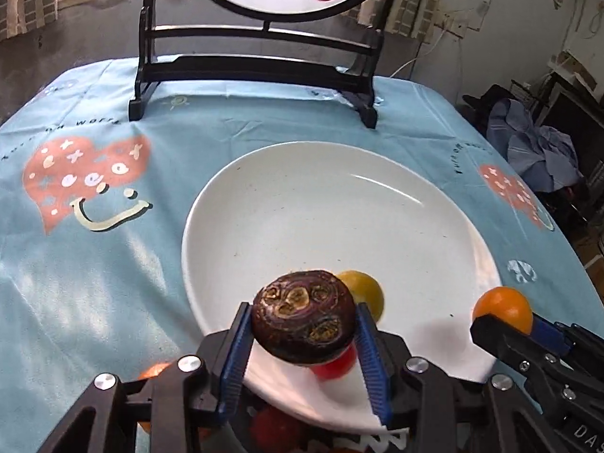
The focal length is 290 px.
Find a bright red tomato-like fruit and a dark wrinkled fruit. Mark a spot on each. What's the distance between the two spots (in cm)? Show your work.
Bright red tomato-like fruit: at (277, 433), depth ≈ 12.6 cm
Dark wrinkled fruit: at (303, 315), depth ≈ 10.6 cm
Gap across the image ≈ 7.5 cm
Depth gap = 12.6 − 10.6 = 2.0 cm
Distance = √(gap across the image² + depth gap²) = √(7.5² + 2.0²) = 7.8 cm
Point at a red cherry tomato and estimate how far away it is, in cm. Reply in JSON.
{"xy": [335, 369], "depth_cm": 15.0}
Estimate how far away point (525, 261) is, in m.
0.27
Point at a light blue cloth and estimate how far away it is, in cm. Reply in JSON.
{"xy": [105, 296], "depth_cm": 16.7}
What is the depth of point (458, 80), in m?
1.06
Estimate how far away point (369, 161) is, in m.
0.29
